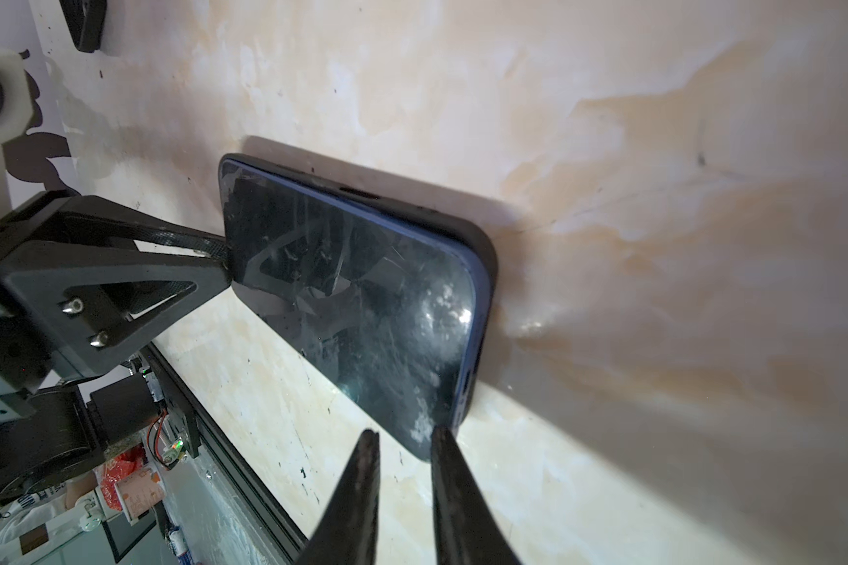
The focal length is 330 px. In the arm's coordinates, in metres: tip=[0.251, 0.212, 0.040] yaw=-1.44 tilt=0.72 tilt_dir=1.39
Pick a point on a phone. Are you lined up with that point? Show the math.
Phone: at (366, 274)
Going straight down, the gripper lands at: (423, 420)
Gap right in the image: about -0.023 m
Gap up in the image: about 0.040 m
Image right, in the arm's axes = (cos(yaw), sin(yaw)) = (cos(-1.44), sin(-1.44)) = (0.130, -0.991)
Image up, in the arm's axes = (-sin(yaw), cos(yaw)) = (0.991, 0.130)
Move = gap right * image right + gap up * image up = -0.023 * (0.130, -0.991) + 0.040 * (0.991, 0.130) = (0.037, 0.028) m
New position = tip + move = (0.251, 0.212) + (0.037, 0.028) = (0.288, 0.240) m
Length of the move = sqrt(0.037^2 + 0.028^2) = 0.046 m
Lined up (within 0.02 m)? 0.046 >= 0.02, so no
